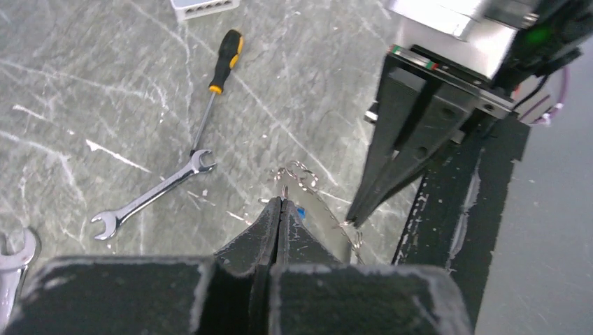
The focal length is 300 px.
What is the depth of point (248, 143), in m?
0.417
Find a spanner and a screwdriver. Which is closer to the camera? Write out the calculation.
Spanner: pixel (114, 218), depth ≈ 36.6 cm
Screwdriver: pixel (231, 45), depth ≈ 43.2 cm
Depths: 36.6 < 43.2
Answer: spanner
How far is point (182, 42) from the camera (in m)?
0.459
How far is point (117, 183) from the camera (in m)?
0.386
